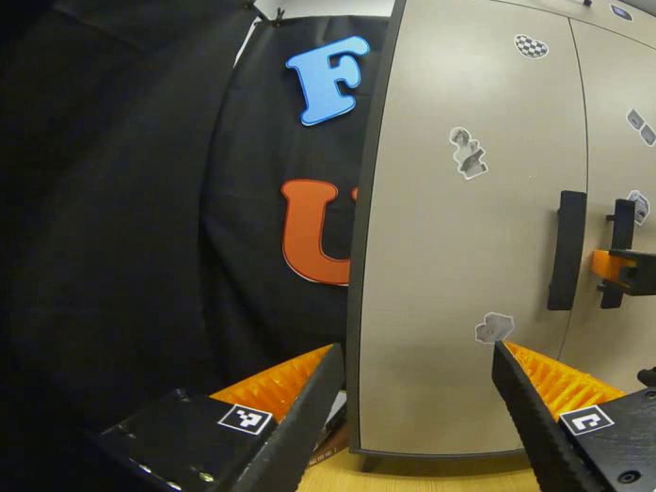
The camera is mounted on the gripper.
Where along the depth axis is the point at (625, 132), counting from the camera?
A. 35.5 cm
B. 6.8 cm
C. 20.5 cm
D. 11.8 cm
C
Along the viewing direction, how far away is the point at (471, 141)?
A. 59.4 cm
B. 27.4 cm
B
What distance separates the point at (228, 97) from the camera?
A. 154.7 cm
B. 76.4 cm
B
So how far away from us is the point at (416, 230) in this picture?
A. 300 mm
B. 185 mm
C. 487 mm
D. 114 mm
A
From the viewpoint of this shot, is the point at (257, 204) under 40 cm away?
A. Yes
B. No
B
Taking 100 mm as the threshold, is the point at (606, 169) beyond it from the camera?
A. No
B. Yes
B
